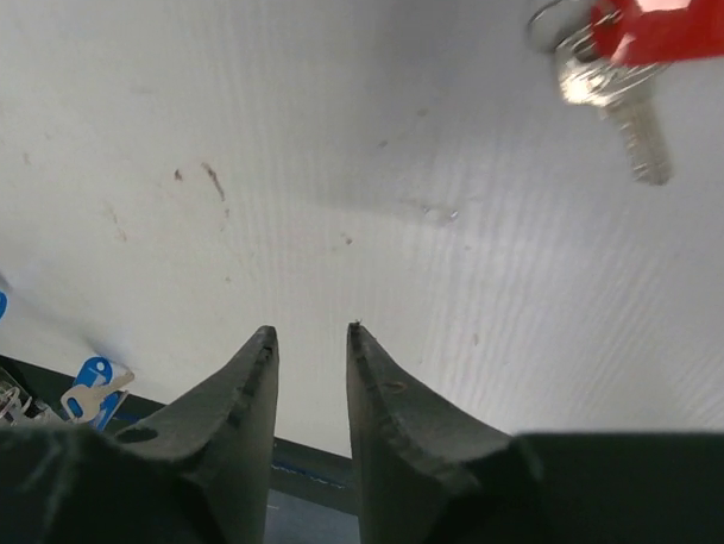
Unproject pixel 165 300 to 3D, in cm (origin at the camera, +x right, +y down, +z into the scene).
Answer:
(-10.6, 1.5, 26.8)

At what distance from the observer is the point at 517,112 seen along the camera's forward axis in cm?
14.4

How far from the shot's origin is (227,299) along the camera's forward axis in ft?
0.823

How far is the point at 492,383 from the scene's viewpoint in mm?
243

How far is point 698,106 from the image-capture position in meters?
0.132

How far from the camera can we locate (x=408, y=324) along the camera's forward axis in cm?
22.8

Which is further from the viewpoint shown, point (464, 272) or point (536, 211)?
point (464, 272)

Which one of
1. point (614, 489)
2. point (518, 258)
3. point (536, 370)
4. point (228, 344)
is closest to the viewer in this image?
point (614, 489)

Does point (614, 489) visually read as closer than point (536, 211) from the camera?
Yes

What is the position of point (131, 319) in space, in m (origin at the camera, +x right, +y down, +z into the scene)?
(-0.139, 0.029, 0.297)

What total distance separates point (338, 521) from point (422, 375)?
303mm

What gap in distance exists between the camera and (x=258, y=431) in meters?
0.099

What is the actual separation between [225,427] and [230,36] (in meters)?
0.119

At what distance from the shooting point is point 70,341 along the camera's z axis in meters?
0.348

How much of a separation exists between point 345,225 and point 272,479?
0.332m

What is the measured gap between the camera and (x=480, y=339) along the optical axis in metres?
0.222

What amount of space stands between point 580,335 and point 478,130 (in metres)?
0.098

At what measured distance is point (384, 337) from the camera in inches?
9.43

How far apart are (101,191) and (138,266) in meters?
0.048

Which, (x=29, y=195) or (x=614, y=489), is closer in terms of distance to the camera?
(x=614, y=489)

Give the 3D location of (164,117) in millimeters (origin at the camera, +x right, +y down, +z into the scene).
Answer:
(-70, -55, 175)

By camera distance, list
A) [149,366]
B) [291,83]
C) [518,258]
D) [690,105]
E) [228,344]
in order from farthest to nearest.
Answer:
[149,366], [228,344], [518,258], [291,83], [690,105]

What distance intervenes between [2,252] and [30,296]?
0.043m
